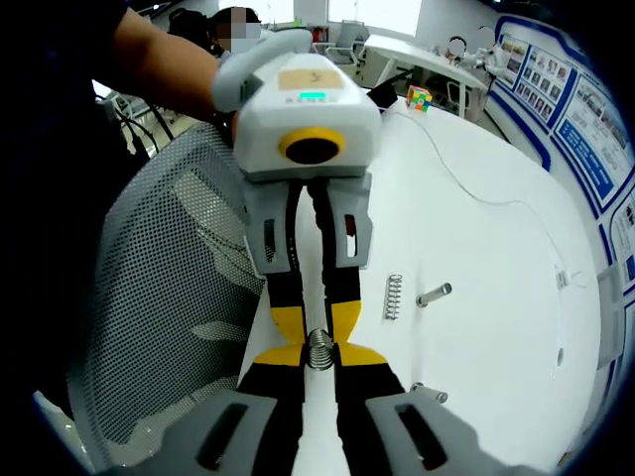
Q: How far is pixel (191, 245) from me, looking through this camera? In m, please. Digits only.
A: 0.185
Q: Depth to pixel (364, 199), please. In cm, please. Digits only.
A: 13.0
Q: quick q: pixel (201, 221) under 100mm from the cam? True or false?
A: false
